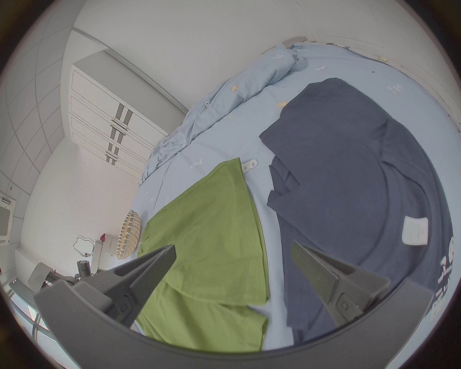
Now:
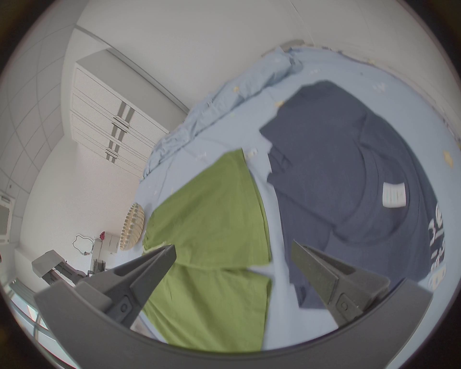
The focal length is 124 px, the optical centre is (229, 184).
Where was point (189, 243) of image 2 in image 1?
[181, 266]
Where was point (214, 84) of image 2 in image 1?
[213, 84]
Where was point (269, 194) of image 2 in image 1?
[270, 220]
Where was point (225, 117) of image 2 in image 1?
[223, 120]
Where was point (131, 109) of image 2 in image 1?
[129, 111]
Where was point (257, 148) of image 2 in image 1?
[257, 159]
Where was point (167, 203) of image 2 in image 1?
[161, 215]
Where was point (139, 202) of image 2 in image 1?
[136, 209]
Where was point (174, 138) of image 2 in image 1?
[171, 142]
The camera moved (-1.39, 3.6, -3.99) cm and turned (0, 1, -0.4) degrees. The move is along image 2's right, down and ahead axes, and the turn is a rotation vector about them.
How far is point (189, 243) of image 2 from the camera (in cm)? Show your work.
In image 1: (181, 266)
Lens distortion: too large to triangulate
Estimated depth ≈ 25.8 cm
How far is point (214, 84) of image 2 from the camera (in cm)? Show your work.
In image 1: (213, 84)
Lens distortion: too large to triangulate
Estimated depth ≈ 122.6 cm
